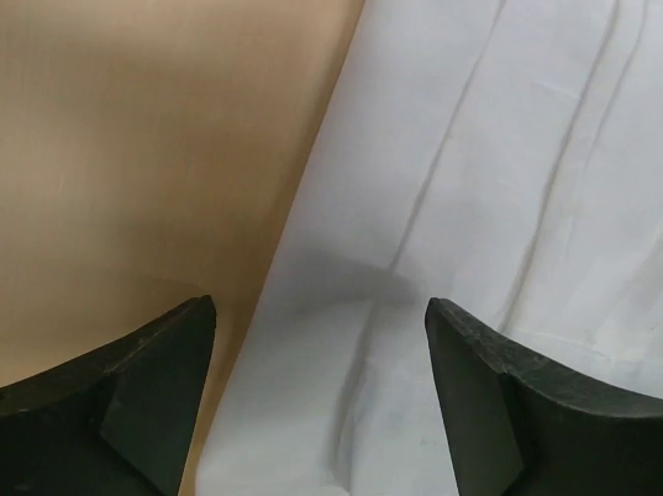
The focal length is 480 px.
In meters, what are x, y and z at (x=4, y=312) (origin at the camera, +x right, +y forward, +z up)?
(-0.085, 0.125, -0.017)

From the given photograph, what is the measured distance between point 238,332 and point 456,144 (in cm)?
8.7

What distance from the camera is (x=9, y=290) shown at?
0.405 ft

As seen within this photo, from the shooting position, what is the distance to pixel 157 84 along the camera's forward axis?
0.114 meters

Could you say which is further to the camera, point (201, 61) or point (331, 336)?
point (331, 336)

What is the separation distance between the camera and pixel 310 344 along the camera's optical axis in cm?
15.4

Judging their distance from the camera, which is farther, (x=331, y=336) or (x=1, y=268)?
(x=331, y=336)

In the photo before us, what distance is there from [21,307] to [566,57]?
0.165 m

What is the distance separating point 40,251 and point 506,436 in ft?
0.382

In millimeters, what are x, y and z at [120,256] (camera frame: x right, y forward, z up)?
(-57, 130, -2)

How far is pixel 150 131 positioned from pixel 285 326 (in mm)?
70

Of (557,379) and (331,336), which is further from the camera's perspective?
(331,336)

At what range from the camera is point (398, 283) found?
15.1 centimetres

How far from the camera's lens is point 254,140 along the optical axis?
12.6 centimetres

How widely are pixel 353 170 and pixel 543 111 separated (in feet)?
0.199

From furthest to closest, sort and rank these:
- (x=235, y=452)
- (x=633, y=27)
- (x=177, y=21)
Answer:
(x=235, y=452) → (x=633, y=27) → (x=177, y=21)

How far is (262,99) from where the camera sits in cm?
12.2

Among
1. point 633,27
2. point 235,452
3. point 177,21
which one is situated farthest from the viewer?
point 235,452

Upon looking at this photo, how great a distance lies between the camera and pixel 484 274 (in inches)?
6.17

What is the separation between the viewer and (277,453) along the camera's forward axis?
167 millimetres

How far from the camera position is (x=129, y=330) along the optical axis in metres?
0.142

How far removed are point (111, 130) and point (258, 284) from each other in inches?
2.29

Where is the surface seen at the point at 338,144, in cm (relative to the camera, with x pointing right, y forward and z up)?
(0.2, 13.0, 2.8)
